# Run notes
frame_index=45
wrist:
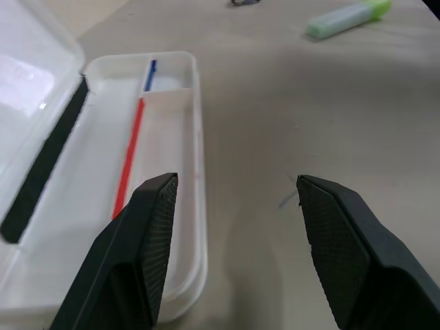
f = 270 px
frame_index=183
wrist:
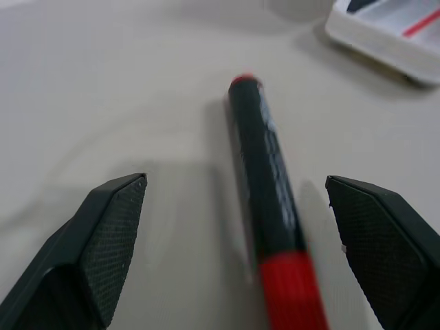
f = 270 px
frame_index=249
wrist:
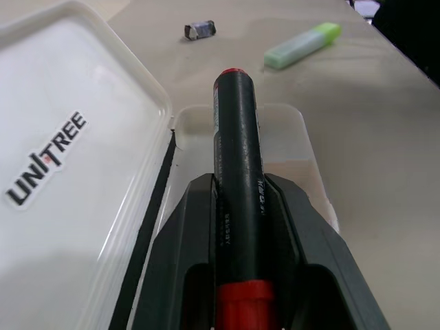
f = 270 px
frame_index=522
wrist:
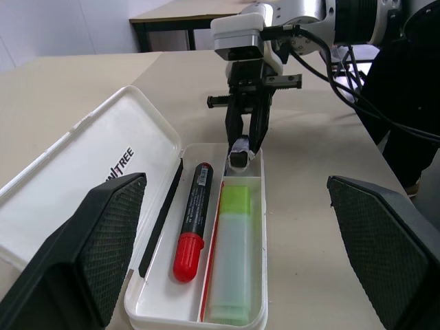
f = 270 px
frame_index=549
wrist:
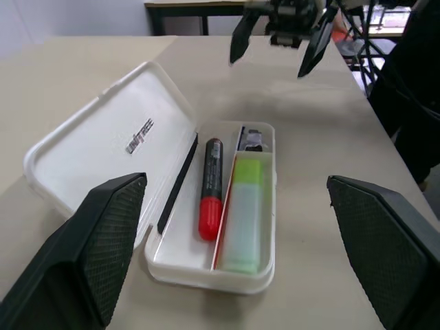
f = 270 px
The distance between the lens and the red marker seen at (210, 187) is 22.7 cm.
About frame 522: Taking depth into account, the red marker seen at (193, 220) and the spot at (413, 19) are 29.7 cm apart.
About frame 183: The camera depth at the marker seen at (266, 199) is 10.0 cm.
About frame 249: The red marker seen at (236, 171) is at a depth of 8.9 cm.
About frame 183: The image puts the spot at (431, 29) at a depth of 17.2 cm.
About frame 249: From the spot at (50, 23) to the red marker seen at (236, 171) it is 11.4 cm.
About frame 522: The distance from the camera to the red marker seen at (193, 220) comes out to 22.4 cm.
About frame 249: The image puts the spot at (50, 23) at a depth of 12.4 cm.
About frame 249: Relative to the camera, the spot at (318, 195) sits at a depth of 13.2 cm.
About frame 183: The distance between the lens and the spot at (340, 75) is 15.9 cm.
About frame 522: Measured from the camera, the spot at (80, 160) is 19.3 cm away.
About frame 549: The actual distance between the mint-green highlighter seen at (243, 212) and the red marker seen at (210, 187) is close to 3.7 cm.
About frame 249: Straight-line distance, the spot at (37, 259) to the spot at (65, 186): 2.9 cm.
